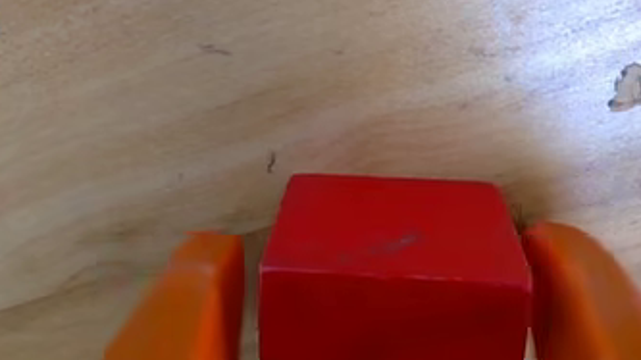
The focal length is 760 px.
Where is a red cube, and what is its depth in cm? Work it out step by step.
Position in the image: (395, 280)
Edges: (260, 313), (528, 313)
Apparent size = 528 - 260 = 268 px
Real size ~ 3.8 cm
Distance from the camera = focal length * real size / apparent size = 760 * 3.8 / 268 = 10.8 cm
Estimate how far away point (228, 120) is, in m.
0.143
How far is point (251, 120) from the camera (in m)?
0.143
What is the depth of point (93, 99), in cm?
14.4
